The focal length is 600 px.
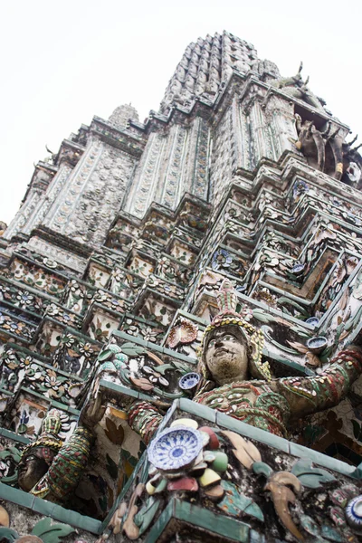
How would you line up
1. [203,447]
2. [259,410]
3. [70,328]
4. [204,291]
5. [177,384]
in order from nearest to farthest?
[203,447]
[259,410]
[177,384]
[204,291]
[70,328]

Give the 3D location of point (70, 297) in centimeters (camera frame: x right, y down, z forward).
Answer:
(-150, 35, 812)

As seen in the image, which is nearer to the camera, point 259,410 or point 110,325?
point 259,410

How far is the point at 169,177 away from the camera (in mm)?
13836

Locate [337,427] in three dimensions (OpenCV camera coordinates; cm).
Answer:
(89, 89, 345)

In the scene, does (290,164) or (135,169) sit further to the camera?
(135,169)

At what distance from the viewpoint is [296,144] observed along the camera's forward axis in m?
10.5

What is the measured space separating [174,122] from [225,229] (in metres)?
9.77

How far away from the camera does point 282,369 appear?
3.94m

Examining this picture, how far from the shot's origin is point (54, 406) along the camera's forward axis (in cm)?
499

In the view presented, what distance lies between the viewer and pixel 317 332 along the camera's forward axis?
4.50m

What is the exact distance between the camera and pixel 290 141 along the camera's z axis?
34.8 feet

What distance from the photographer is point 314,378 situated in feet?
11.1

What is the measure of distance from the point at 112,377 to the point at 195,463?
139 cm

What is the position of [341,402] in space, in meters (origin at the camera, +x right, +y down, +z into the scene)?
(0.93, 0.76, 3.50)

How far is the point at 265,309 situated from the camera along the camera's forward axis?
179 inches

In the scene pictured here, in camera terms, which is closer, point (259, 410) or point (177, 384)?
point (259, 410)

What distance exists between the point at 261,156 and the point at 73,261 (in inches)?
146

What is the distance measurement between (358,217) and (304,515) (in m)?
6.04

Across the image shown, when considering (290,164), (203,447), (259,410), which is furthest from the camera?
(290,164)

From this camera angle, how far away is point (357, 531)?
2232 millimetres

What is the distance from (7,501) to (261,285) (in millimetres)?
3158

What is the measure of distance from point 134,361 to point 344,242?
111 inches
